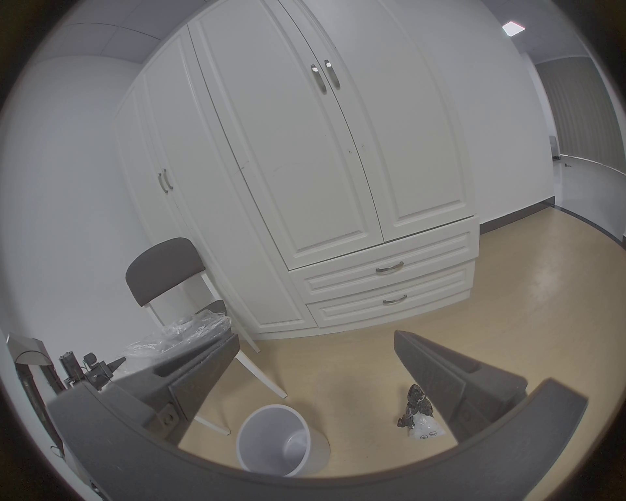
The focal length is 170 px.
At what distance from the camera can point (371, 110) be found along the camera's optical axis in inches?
16.30

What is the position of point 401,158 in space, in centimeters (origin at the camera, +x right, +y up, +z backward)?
(28.5, 29.8, -46.5)

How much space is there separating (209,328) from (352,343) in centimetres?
64.1

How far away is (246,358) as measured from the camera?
1.643 ft

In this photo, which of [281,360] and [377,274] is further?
[281,360]

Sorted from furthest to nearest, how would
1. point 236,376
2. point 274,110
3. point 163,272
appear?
point 236,376
point 163,272
point 274,110

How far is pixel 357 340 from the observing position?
0.764 meters

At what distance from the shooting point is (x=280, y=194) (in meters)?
0.575

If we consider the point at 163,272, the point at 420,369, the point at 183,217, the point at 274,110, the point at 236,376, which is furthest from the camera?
the point at 236,376

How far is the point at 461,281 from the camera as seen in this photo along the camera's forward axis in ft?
1.997

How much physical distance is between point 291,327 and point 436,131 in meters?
1.068

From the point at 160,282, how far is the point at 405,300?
1115 millimetres

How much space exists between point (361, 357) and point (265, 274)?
0.573 metres

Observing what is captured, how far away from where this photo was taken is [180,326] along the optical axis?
0.544 m

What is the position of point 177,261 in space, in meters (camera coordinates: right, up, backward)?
(-0.616, -0.047, -0.639)

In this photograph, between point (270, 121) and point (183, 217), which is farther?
point (183, 217)

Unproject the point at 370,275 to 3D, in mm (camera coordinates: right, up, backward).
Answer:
(229, -94, -646)

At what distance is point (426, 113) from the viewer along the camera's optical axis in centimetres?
38.1

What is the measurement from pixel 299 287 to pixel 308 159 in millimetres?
506

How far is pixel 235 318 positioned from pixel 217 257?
14.27 inches

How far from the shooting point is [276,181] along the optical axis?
558 millimetres

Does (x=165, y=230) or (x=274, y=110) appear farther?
(x=165, y=230)

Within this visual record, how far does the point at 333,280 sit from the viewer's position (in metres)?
0.680
